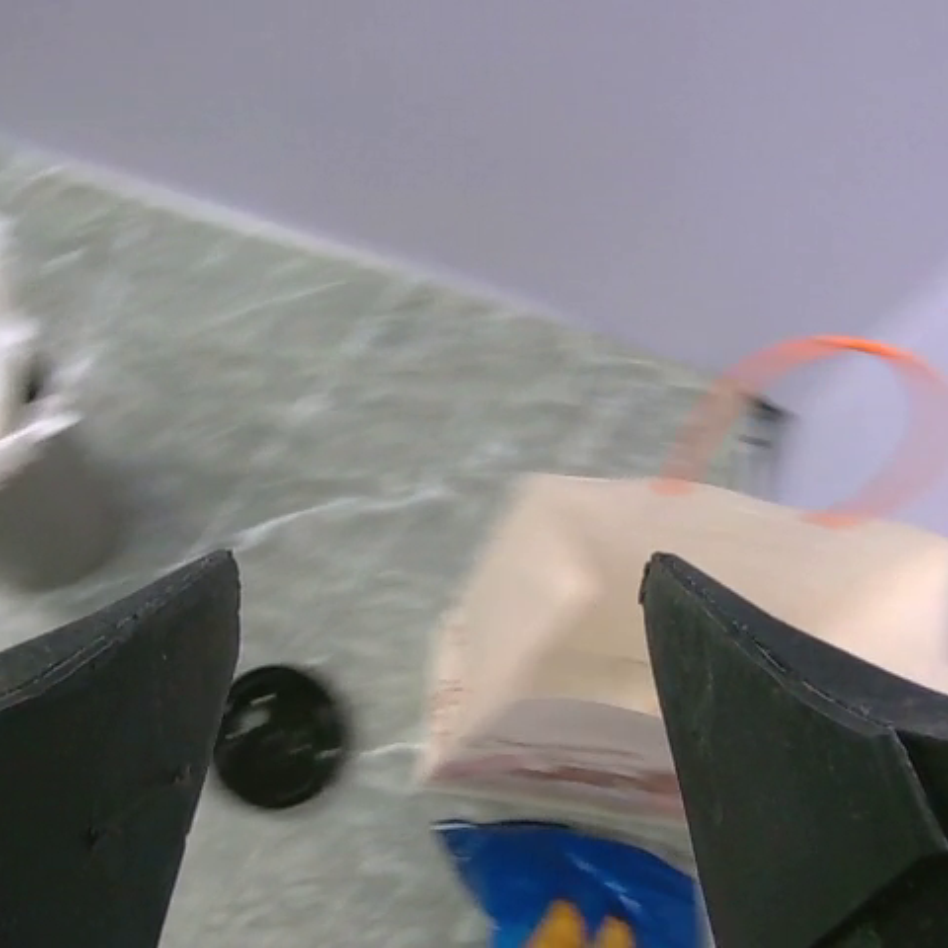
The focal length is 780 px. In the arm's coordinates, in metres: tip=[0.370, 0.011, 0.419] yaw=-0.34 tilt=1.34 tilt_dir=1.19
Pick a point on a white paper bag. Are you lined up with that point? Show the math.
White paper bag: pixel (544, 711)
Where the gripper would land if lowered vertically: (360, 773)
Offset right in the image ~ 0.065 m
Offset up in the image ~ 0.004 m
Image right, in the arm's axes = (cos(yaw), sin(yaw)) = (cos(-0.34), sin(-0.34)) = (0.943, -0.333)
Image up, in the arm's axes = (-sin(yaw), cos(yaw)) = (0.333, 0.943)
Move = offset right * image right + offset up * image up = 0.065 * (0.943, -0.333) + 0.004 * (0.333, 0.943) = (0.063, -0.018) m
Goal = tip + move = (0.370, 0.011) + (0.063, -0.018) = (0.433, -0.007) m
Length of the move = sqrt(0.063**2 + (-0.018)**2) = 0.066 m
Lined up (within 0.02 m)? 0.066 >= 0.02, so no
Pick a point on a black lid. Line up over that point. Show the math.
Black lid: pixel (285, 731)
Where the gripper would land if lowered vertically: (360, 773)
Offset right in the image ~ -0.052 m
Offset up in the image ~ 0.023 m
Image right, in the arm's axes = (cos(yaw), sin(yaw)) = (cos(-0.34), sin(-0.34)) = (0.943, -0.333)
Image up, in the arm's axes = (-sin(yaw), cos(yaw)) = (0.333, 0.943)
Move = offset right * image right + offset up * image up = -0.052 * (0.943, -0.333) + 0.023 * (0.333, 0.943) = (-0.041, 0.039) m
Goal = tip + move = (0.370, 0.011) + (-0.041, 0.039) = (0.329, 0.050) m
Length of the move = sqrt((-0.041)**2 + 0.039**2) = 0.057 m
Already lined up (within 0.02 m)? 0.057 >= 0.02, so no
